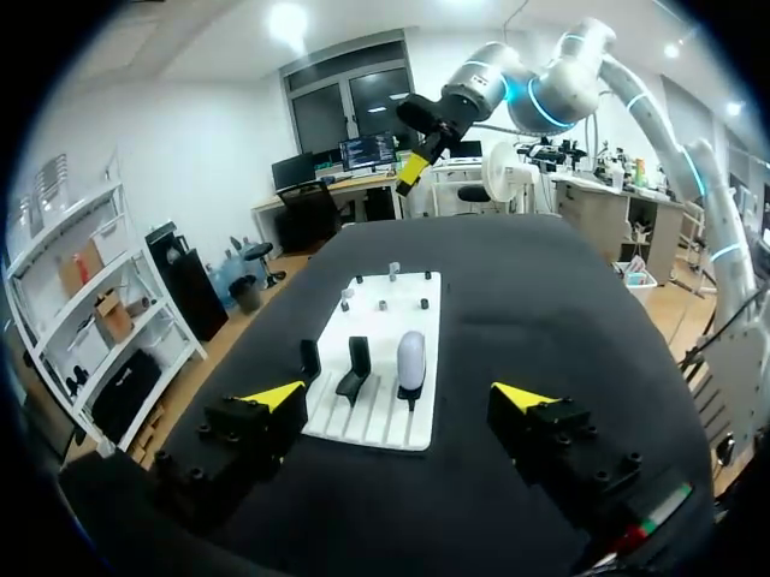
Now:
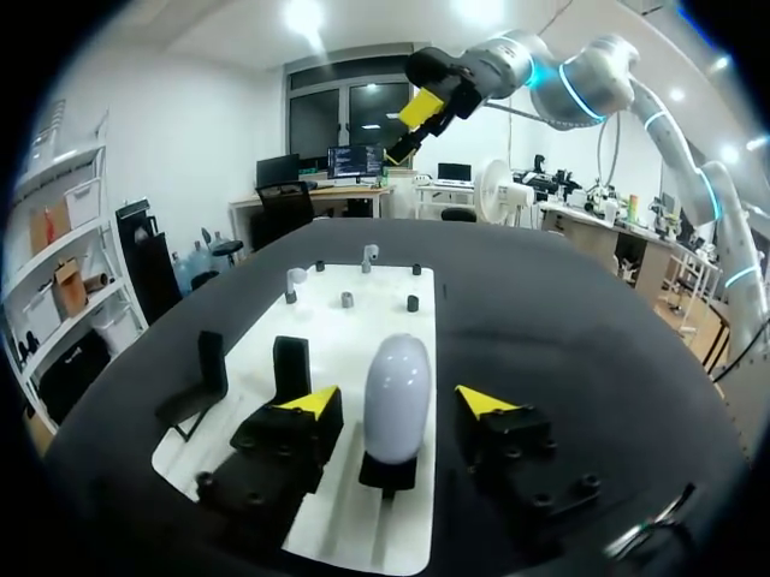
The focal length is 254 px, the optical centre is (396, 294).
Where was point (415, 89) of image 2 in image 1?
[413, 73]
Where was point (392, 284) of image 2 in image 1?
[411, 288]
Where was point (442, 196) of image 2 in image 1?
[456, 175]
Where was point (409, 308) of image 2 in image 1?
[422, 306]
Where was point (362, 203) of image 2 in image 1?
[381, 191]
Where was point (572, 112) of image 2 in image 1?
[542, 124]
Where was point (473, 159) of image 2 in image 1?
[481, 134]
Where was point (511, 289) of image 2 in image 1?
[498, 282]
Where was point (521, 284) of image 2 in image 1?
[506, 277]
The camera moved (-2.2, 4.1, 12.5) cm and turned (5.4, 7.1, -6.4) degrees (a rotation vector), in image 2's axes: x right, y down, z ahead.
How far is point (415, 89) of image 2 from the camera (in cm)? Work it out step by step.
Same point in image 1: (413, 73)
Lens distortion: too large to triangulate
Depth ≈ 217.5 cm
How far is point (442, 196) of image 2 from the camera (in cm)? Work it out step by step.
Same point in image 1: (456, 175)
Lens distortion: too large to triangulate
Depth ≈ 226.1 cm
